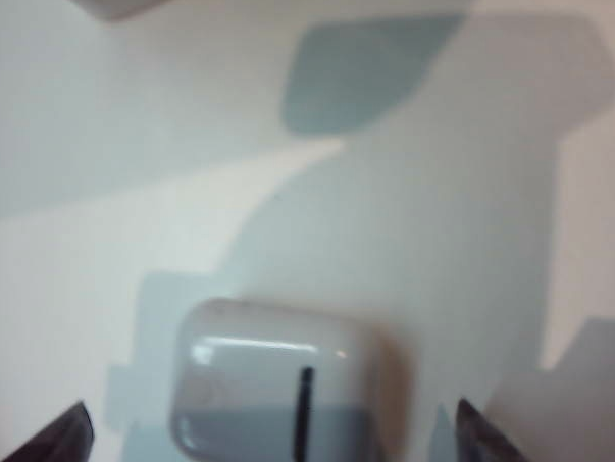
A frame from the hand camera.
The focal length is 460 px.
1. How far is the surface at (454, 329) to the surface at (440, 40)? Roughly is fine. Tell me briefly.
About 75 mm, straight-line.
2. How far back from the lens is the surface at (21, 63)? Roughly is fine. Answer in a sentence.
The camera is 165 mm from the surface at (21, 63).
3. What is the depth value of the surface at (534, 51)? Roughly is fine. Tell me briefly.
Roughly 114 mm.
